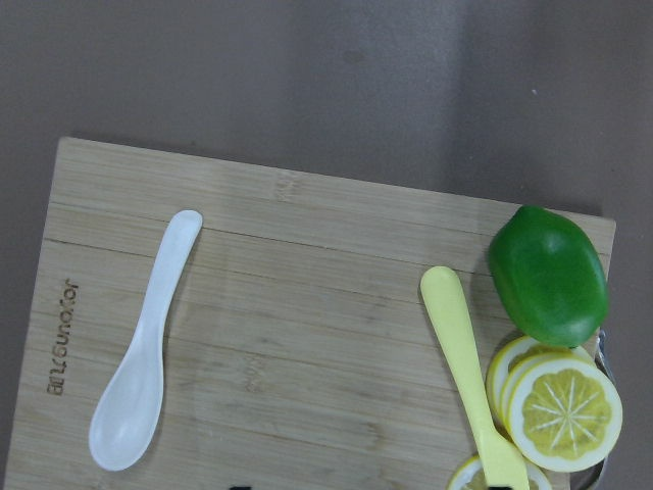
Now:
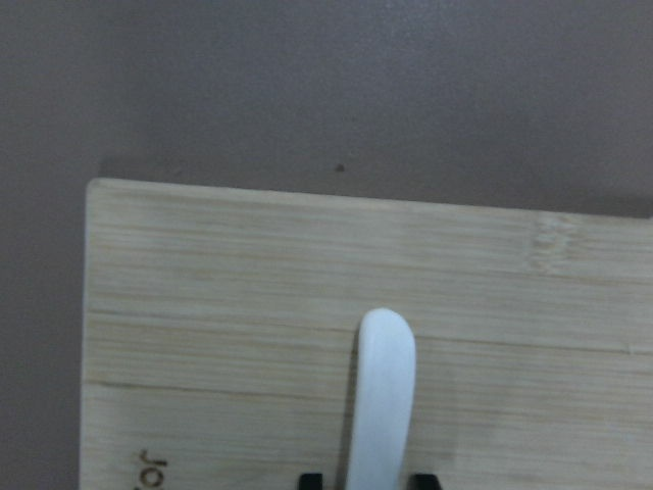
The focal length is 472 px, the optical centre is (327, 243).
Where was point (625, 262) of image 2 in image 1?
[324, 198]
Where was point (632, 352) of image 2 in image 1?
[326, 248]
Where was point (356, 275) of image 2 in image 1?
[184, 193]
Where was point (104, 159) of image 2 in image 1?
[73, 131]
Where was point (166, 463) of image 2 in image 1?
[78, 287]
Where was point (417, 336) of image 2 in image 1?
[213, 228]
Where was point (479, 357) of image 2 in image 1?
[244, 243]
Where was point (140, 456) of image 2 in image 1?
[65, 282]
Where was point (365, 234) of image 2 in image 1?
[190, 173]
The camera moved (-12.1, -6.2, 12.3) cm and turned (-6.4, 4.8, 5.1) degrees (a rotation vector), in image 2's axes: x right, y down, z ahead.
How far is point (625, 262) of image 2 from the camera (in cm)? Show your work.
Same point in image 1: (324, 198)
Lens distortion: small
Without the rotation = (324, 198) rotated by (6.4, -4.8, -5.1) degrees = (277, 146)
Disparity in x = 277 - 625 = -348 px
Pixels from centre = 277 - 327 = -50 px
Depth = (focal length * move right - pixels from centre * move ahead) / disparity = (472 * (-12.1) - (-50) * 12.3) / (-348) = (-5711.2 - (-615)) / (-348) = -5096.2 / (-348) = 14.6 cm
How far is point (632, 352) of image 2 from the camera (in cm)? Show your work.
Same point in image 1: (326, 248)
Lens distortion: small
Without the rotation = (326, 248) rotated by (6.4, -4.8, -5.1) degrees = (284, 197)
Disparity in x = 284 - 632 = -348 px
Pixels from centre = 284 - 327 = -43 px
Depth = (focal length * move right - pixels from centre * move ahead) / disparity = (472 * (-12.1) - (-43) * 12.3) / (-348) = (-5711.2 - (-528.9)) / (-348) = -5182.3 / (-348) = 14.9 cm
